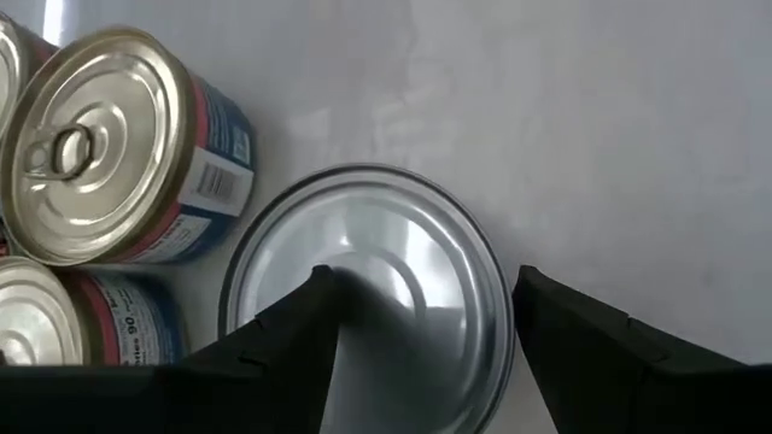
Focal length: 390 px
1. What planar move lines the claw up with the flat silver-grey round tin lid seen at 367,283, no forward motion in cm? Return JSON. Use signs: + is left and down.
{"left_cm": 1.6, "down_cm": -0.2}
